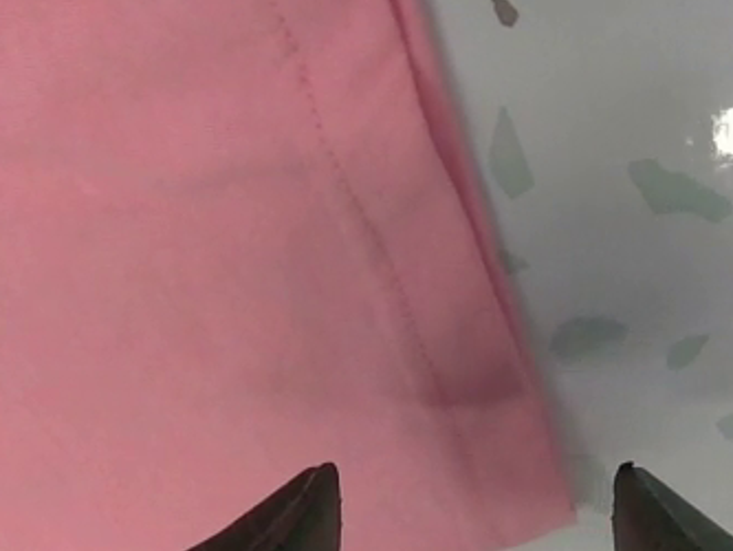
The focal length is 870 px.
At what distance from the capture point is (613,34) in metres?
0.137

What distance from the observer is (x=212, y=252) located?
0.167 meters

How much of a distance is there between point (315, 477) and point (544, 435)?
53mm

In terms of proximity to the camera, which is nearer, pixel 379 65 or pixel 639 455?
pixel 379 65

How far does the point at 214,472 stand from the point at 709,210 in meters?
0.115

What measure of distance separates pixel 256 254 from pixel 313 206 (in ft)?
0.050

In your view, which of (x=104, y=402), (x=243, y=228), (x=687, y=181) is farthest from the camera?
(x=104, y=402)

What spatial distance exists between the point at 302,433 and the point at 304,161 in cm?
5.7

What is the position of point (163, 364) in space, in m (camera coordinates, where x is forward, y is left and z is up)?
(0.179, 0.040, -0.018)

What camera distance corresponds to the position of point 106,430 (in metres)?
0.190

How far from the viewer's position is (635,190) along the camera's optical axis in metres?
0.146

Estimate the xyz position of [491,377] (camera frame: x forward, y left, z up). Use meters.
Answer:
(0.165, -0.024, -0.020)

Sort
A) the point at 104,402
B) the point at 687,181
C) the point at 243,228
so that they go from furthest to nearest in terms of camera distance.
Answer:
the point at 104,402, the point at 243,228, the point at 687,181

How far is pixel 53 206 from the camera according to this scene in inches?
6.67

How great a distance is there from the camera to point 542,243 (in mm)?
153

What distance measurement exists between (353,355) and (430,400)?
0.017m

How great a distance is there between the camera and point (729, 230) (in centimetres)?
14.5

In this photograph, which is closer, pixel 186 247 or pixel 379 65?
pixel 379 65

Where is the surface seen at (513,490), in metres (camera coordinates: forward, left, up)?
(0.175, -0.031, -0.045)

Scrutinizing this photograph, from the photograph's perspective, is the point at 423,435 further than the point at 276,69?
Yes

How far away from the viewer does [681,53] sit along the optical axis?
0.136m

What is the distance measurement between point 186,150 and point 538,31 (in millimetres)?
64

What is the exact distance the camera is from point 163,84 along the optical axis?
0.155m
